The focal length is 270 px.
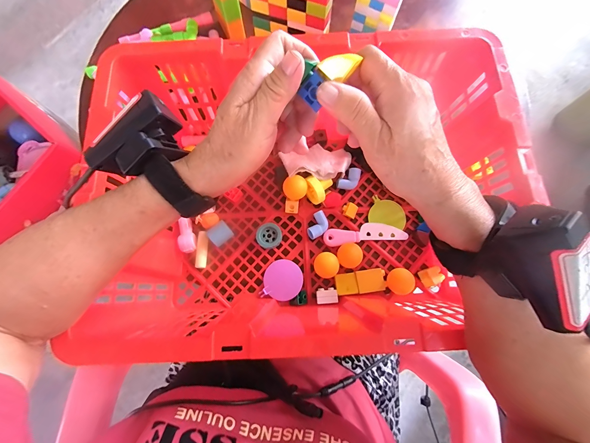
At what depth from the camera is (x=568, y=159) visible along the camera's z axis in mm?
1035

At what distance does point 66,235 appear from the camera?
0.196m

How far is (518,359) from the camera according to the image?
18.7cm

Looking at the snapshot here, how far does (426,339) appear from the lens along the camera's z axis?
0.776 ft

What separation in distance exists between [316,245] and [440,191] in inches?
9.91

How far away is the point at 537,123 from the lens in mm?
1102

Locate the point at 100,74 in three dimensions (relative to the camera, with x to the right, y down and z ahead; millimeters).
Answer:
(-235, -177, 320)

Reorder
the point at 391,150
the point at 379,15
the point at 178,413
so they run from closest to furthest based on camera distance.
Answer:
the point at 391,150
the point at 178,413
the point at 379,15

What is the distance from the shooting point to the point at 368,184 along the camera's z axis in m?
0.439

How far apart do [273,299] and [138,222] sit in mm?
232

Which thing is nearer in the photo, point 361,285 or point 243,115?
point 243,115

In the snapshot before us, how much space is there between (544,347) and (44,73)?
173.8cm

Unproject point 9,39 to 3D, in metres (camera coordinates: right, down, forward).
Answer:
(-1.256, -0.800, 1.172)

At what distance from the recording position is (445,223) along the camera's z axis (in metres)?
0.184

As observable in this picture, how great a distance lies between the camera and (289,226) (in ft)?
1.371

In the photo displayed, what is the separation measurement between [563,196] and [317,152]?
1179 mm

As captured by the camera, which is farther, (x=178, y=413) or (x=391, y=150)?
(x=178, y=413)

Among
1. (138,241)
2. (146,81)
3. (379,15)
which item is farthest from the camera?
(379,15)

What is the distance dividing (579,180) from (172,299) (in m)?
1.418

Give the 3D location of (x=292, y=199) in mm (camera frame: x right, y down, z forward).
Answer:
(-4, -34, 408)

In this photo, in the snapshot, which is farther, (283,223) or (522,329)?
(283,223)

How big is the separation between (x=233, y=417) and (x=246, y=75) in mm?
296

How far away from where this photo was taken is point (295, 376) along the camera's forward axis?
14.58 inches
